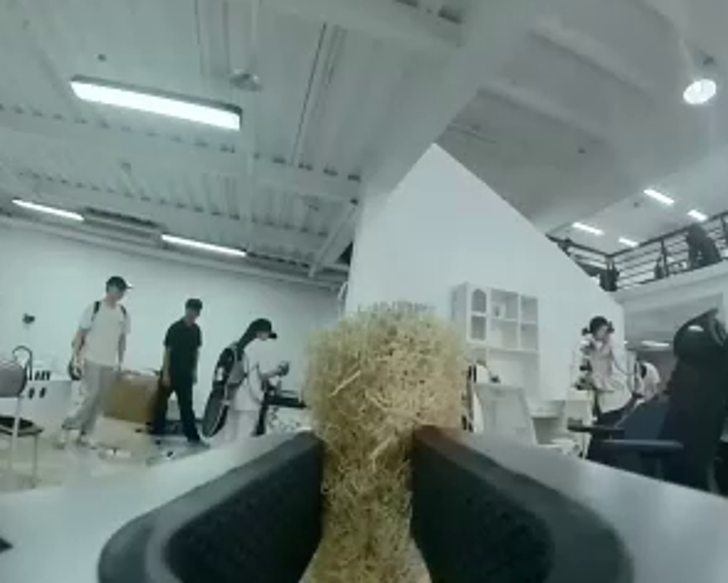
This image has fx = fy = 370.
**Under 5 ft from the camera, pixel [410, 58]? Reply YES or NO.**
NO

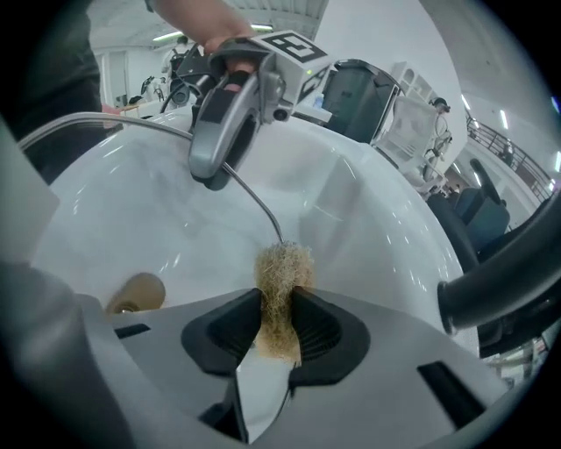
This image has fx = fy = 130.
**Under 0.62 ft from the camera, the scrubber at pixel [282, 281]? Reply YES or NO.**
YES

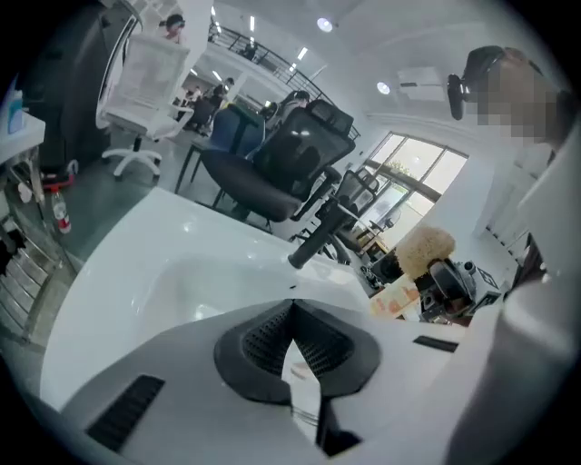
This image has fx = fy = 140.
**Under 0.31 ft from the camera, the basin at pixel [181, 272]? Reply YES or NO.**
NO

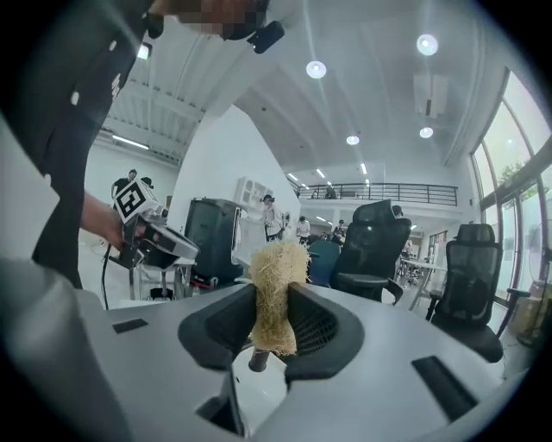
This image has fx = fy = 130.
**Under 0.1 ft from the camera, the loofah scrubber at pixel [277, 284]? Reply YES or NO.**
NO

